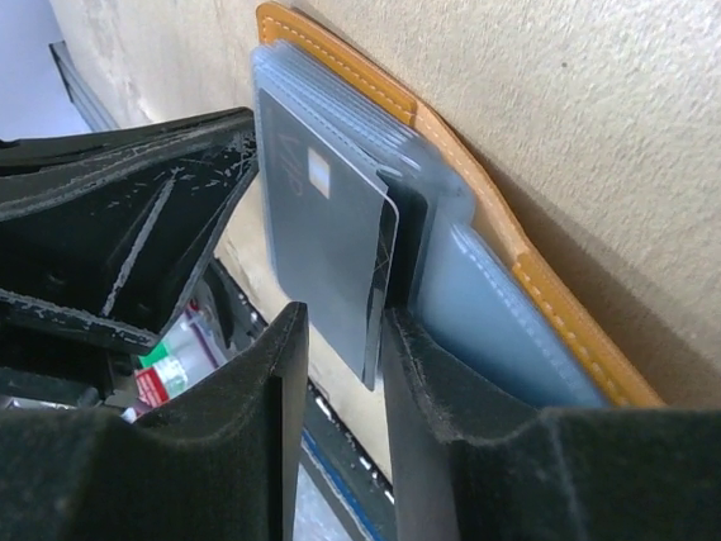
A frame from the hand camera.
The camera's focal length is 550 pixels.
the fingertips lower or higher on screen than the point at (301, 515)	Higher
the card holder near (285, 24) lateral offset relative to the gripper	Left 1.5 centimetres
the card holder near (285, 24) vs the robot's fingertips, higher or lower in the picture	Higher
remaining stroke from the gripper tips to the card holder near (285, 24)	5.2 centimetres
